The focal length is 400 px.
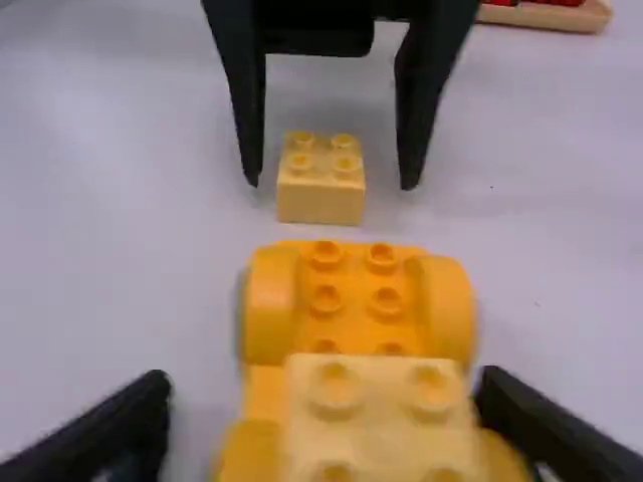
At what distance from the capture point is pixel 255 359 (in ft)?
0.303

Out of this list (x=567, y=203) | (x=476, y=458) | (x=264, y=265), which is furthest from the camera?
(x=567, y=203)

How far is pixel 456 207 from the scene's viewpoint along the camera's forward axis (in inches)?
6.66

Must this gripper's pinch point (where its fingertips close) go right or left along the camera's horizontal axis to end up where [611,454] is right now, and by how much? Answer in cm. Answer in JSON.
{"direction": "right", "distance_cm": 4.1}

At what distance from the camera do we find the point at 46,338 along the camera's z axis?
0.115m

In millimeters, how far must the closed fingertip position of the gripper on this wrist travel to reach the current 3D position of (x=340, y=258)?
36

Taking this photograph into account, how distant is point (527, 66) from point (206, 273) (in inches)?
11.15

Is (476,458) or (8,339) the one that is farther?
(8,339)

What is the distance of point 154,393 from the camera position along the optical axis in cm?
8.6

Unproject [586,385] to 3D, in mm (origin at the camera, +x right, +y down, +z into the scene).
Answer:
(78, 41, 115)

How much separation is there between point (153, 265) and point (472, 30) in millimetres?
337

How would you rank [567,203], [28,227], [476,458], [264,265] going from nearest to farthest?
1. [476,458]
2. [264,265]
3. [28,227]
4. [567,203]

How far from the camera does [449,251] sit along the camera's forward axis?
15.0 cm

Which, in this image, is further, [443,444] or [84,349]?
[84,349]

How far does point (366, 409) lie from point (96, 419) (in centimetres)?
4.7

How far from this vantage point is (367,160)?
189 millimetres

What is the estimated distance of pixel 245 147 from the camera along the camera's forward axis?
0.144 meters

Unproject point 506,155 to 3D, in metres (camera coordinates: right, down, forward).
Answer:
(0.094, -0.047, 0.201)

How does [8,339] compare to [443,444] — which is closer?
[443,444]

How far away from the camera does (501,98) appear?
247 millimetres

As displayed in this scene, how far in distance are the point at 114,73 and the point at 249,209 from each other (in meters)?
0.154

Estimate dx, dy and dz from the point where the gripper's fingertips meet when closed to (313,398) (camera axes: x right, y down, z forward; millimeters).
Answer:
(-2, -10, -30)

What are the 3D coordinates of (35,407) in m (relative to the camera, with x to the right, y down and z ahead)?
(-0.074, 0.042, 0.101)

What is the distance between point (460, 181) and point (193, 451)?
152mm

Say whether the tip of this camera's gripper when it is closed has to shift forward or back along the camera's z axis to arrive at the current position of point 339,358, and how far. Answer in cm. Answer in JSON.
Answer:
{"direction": "back", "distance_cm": 2.3}

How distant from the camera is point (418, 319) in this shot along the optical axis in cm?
9.9

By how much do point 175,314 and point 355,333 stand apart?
6.0 cm
